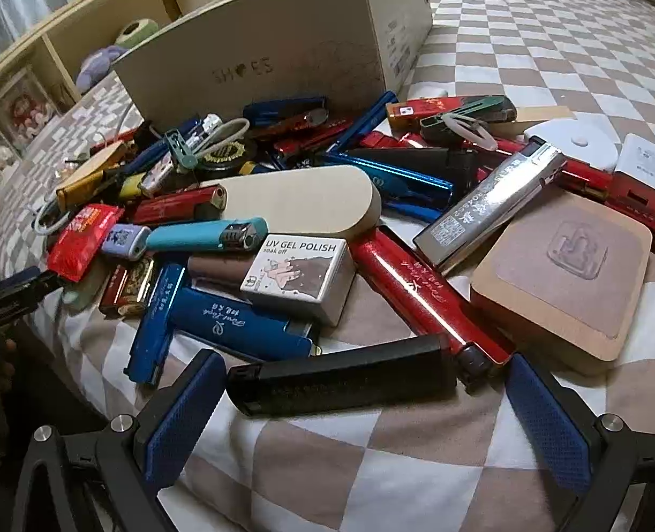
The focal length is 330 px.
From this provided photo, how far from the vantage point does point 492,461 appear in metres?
0.081

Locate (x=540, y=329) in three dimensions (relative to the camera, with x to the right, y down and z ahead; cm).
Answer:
(6.9, 2.2, 9.0)

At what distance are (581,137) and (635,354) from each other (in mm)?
126

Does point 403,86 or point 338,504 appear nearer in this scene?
point 338,504

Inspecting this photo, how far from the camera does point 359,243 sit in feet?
0.462

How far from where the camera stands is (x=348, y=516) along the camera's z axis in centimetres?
9.1

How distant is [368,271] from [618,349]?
0.102 m

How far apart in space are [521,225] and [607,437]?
9.0 cm

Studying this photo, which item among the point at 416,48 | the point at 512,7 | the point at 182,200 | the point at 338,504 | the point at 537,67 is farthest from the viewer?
the point at 512,7

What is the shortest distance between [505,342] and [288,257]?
8.9 centimetres

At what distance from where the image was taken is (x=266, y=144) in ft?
0.718

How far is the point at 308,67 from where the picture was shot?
21.5 cm

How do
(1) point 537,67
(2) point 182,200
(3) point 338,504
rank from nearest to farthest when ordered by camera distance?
(3) point 338,504
(2) point 182,200
(1) point 537,67

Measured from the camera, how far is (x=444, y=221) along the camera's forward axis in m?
0.132

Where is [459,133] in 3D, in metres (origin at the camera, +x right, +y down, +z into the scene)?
(0.054, -0.055, 0.121)

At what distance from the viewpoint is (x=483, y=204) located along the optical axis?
12.4 cm

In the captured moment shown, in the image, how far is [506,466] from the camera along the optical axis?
0.256ft

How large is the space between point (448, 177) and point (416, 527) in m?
0.142

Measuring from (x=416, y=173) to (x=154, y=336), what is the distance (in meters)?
0.150

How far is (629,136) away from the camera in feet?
0.381

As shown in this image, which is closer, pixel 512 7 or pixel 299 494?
pixel 299 494

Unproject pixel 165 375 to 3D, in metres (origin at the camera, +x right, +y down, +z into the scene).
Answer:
(-0.080, 0.053, 0.141)

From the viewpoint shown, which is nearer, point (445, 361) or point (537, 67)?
point (445, 361)
